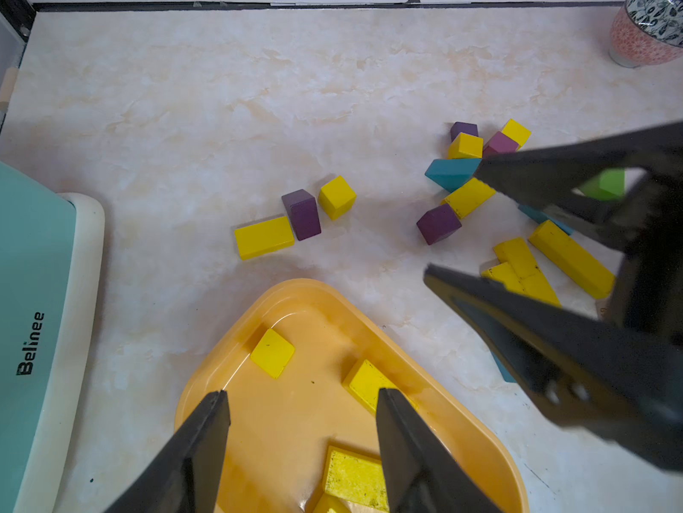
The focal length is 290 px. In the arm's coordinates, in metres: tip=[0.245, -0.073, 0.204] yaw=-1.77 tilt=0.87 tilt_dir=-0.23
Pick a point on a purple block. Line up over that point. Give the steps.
Purple block: pixel (301, 204)
Spot straight below the gripper: (291, 386)
Error right in the picture ≈ 0.008 m
Error up in the picture ≈ 0.168 m
Picture right, in the arm's axes = (cos(yaw), sin(yaw)) = (cos(-1.77), sin(-1.77)) = (-0.198, -0.980)
Picture up, in the arm's axes = (-sin(yaw), cos(yaw)) = (0.980, -0.198)
Move = error right · picture right + error up · picture up = 0.008 · (-0.198, -0.980) + 0.168 · (0.980, -0.198) = (0.163, -0.041) m
Goal = tip + move = (0.245, -0.073) + (0.163, -0.041) = (0.408, -0.114) m
Length of the move = √(0.163² + (-0.041)²) = 0.168 m
Lined up before moving (within 0.02 m)? 0.168 ≥ 0.02, so no
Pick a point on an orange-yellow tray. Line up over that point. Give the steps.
Orange-yellow tray: pixel (293, 414)
Spot straight below the gripper: (291, 386)
Error right in the picture ≈ 0.001 m
Error up in the picture ≈ -0.022 m
Picture right, in the arm's axes = (cos(yaw), sin(yaw)) = (cos(-1.77), sin(-1.77)) = (-0.198, -0.980)
Picture up, in the arm's axes = (-sin(yaw), cos(yaw)) = (0.980, -0.198)
Move = error right · picture right + error up · picture up = 0.001 · (-0.198, -0.980) + (-0.022) · (0.980, -0.198) = (-0.022, 0.003) m
Goal = tip + move = (0.245, -0.073) + (-0.022, 0.003) = (0.223, -0.070) m
Length of the move = √((-0.022)² + 0.003²) = 0.022 m
Lined up before moving (within 0.02 m)? 0.022 ≥ 0.02, so no
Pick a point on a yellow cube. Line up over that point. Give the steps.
Yellow cube: pixel (272, 353)
Spot straight below the gripper: (291, 386)
Error right in the picture ≈ -0.017 m
Error up in the picture ≈ 0.025 m
Picture right, in the arm's axes = (cos(yaw), sin(yaw)) = (cos(-1.77), sin(-1.77)) = (-0.198, -0.980)
Picture up, in the arm's axes = (-sin(yaw), cos(yaw)) = (0.980, -0.198)
Move = error right · picture right + error up · picture up = -0.017 · (-0.198, -0.980) + 0.025 · (0.980, -0.198) = (0.028, 0.012) m
Goal = tip + move = (0.245, -0.073) + (0.028, 0.012) = (0.273, -0.061) m
Length of the move = √(0.028² + 0.012²) = 0.030 m
Lined up before moving (within 0.02 m)? 0.030 ≥ 0.02, so no
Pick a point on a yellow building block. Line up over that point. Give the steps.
Yellow building block: pixel (338, 196)
Spot straight below the gripper: (291, 386)
Error right in the picture ≈ 0.049 m
Error up in the picture ≈ 0.177 m
Picture right, in the arm's axes = (cos(yaw), sin(yaw)) = (cos(-1.77), sin(-1.77)) = (-0.198, -0.980)
Picture up, in the arm's axes = (-sin(yaw), cos(yaw)) = (0.980, -0.198)
Move = error right · picture right + error up · picture up = 0.049 · (-0.198, -0.980) + 0.177 · (0.980, -0.198) = (0.164, -0.083) m
Goal = tip + move = (0.245, -0.073) + (0.164, -0.083) = (0.409, -0.156) m
Length of the move = √(0.164² + (-0.083)²) = 0.184 m
Lined up before moving (within 0.02 m)? 0.184 ≥ 0.02, so no
